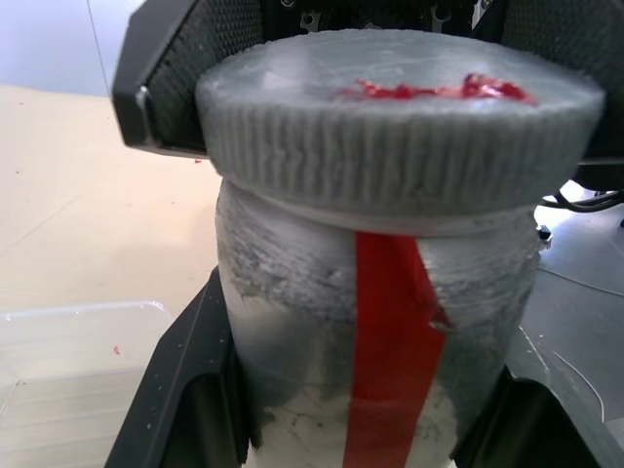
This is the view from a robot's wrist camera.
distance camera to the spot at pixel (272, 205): 0.05 m
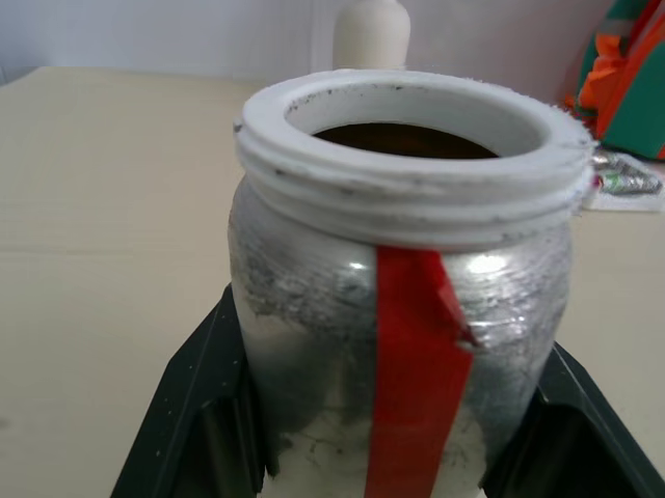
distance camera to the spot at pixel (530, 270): 0.06 m
